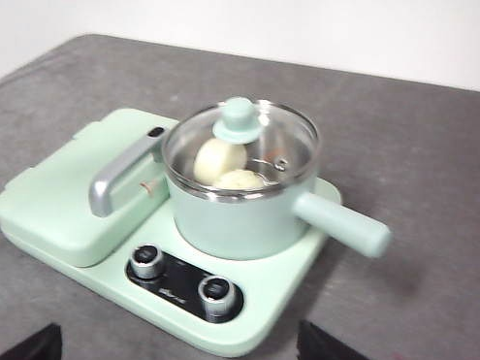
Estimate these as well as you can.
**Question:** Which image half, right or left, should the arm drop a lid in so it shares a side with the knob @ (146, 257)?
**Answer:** left

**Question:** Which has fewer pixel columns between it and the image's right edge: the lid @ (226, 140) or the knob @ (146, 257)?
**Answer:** the lid

